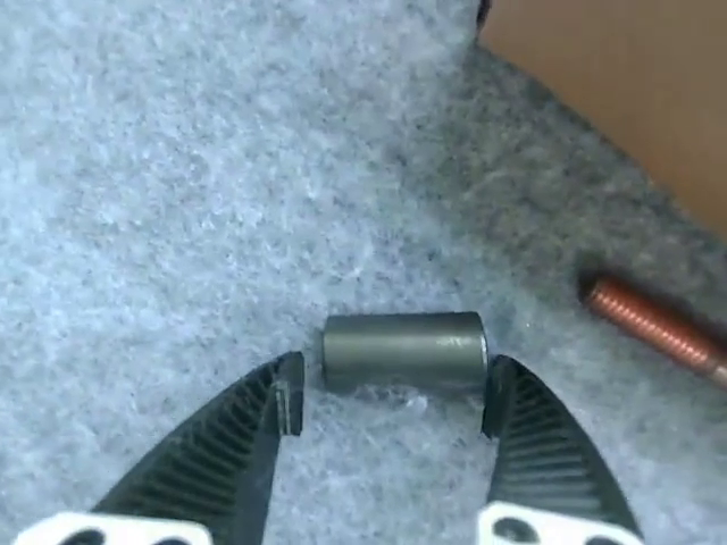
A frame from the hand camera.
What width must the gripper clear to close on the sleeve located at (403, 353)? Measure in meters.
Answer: 0.015 meters
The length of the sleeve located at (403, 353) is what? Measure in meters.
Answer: 0.036 meters
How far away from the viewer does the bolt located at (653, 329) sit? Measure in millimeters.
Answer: 107 millimeters
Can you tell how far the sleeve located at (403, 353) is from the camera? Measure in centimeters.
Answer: 11.1 centimeters
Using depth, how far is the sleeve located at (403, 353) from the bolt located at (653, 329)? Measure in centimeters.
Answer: 5.2 centimeters
